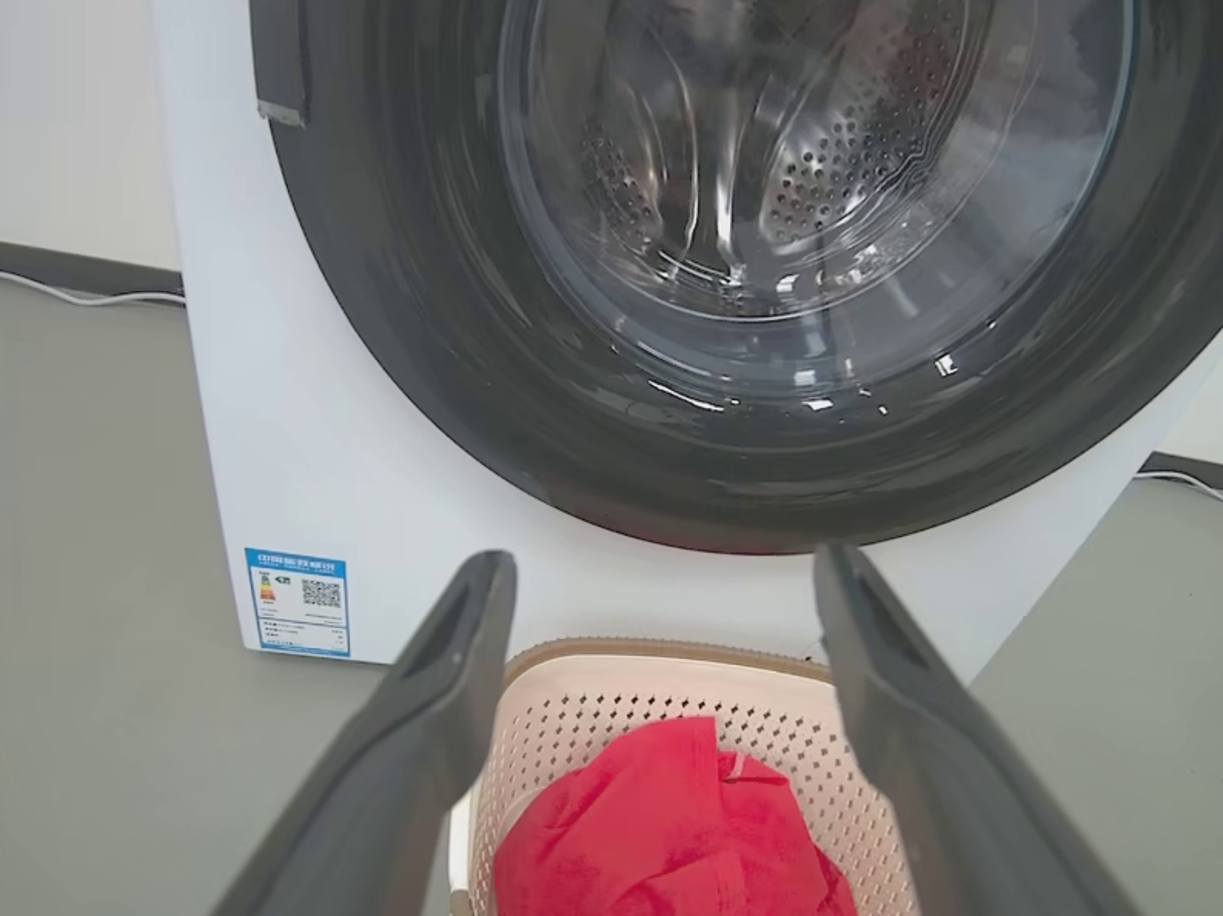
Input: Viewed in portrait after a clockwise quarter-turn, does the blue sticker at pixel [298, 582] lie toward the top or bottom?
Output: top
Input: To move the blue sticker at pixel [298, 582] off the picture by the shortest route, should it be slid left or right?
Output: left
